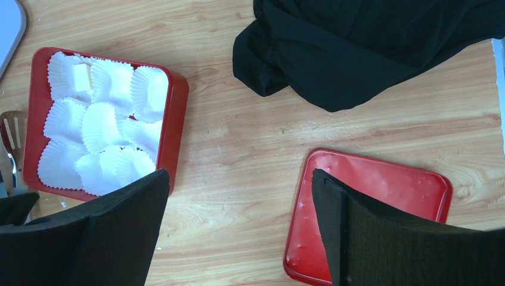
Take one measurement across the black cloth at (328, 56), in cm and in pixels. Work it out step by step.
Actual span ≈ 26.0 cm
Opposite edges: (233, 56), (451, 56)
Span in pixels = 451 - 233 = 218 px
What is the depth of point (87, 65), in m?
0.35
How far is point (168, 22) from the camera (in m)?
0.35
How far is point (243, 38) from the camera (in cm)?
32.9
